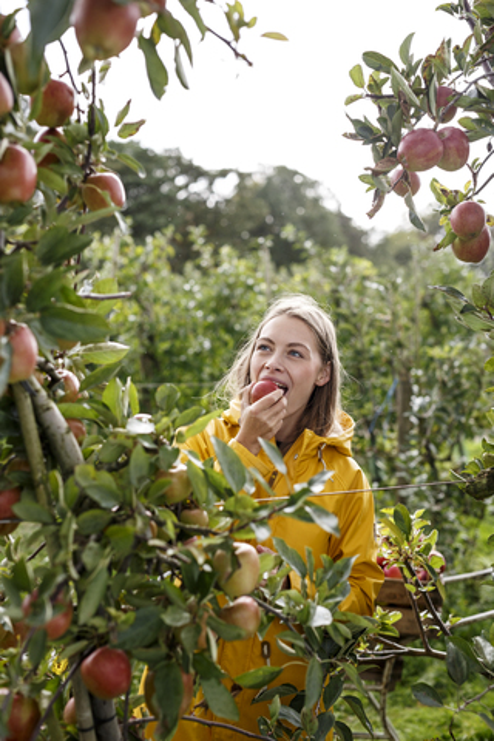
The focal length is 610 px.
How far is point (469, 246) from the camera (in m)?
1.02
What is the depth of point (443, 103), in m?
0.96
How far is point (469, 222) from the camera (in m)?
0.99
